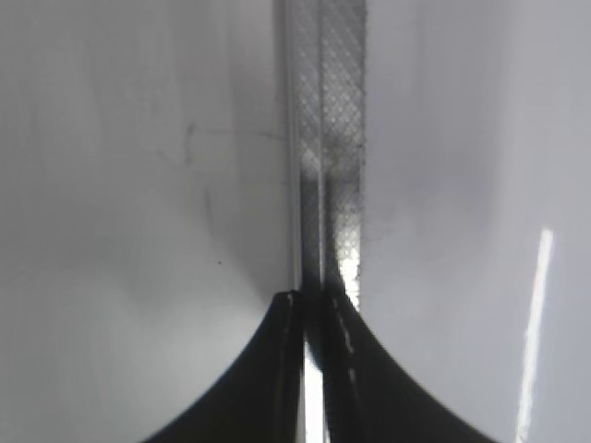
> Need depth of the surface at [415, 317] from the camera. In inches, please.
4.9
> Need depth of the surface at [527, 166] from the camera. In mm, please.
117
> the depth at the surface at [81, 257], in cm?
11.5
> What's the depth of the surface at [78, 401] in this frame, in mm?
127
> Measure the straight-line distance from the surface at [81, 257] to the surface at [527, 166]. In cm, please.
11.5
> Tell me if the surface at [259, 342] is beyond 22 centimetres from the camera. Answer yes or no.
no
